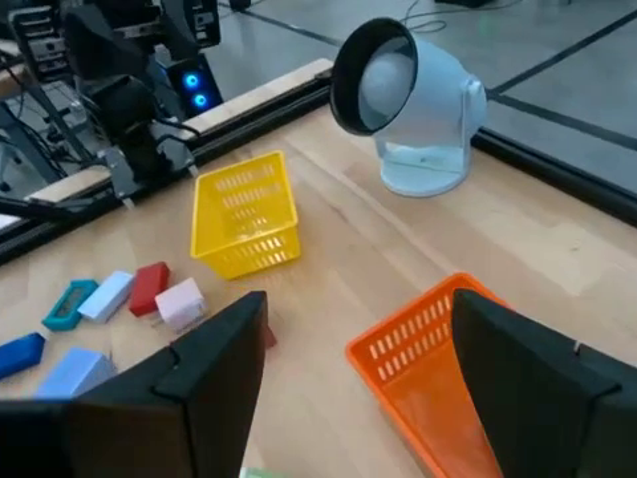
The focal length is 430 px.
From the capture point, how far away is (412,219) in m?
0.47

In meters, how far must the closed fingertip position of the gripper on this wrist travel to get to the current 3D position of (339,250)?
0.35

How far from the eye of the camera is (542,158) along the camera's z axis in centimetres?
45.8

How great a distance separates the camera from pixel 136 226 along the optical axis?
599mm

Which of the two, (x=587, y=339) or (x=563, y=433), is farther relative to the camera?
(x=587, y=339)

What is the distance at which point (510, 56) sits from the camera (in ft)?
8.53

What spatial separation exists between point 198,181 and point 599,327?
0.44 metres

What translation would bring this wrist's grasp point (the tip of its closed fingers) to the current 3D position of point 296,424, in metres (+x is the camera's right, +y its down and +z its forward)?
(-0.029, 0.126, 0.227)

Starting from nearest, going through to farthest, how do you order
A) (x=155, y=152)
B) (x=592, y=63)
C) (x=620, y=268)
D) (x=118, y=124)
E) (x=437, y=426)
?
(x=437, y=426)
(x=620, y=268)
(x=118, y=124)
(x=155, y=152)
(x=592, y=63)

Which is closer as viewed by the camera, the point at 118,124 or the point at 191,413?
the point at 191,413

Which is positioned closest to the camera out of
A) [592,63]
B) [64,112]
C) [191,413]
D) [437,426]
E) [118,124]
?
[191,413]

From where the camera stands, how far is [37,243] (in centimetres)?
62.3

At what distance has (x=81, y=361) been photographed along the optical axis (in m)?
0.40

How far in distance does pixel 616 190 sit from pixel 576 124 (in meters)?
1.85

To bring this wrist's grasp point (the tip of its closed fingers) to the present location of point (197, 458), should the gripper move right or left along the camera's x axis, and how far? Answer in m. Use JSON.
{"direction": "left", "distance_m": 0.030}

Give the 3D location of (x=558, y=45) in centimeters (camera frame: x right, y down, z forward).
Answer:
(144.1, -116.1, 254.4)

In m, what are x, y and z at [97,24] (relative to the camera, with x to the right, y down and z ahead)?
(-0.185, -0.180, 0.359)

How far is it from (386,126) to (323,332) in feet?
0.65

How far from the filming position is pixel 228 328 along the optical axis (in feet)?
0.27

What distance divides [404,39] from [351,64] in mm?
60

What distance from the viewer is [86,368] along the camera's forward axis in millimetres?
397

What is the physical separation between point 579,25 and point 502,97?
3.136 feet

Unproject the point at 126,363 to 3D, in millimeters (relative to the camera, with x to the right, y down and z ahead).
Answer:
(-189, 122, 425)

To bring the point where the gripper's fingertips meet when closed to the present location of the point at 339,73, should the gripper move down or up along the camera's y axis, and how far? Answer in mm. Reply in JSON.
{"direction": "up", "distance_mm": 189}

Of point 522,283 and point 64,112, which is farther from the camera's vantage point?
point 64,112

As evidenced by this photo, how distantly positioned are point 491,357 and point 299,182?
19.88 inches

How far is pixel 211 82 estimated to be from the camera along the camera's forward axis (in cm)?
250.8
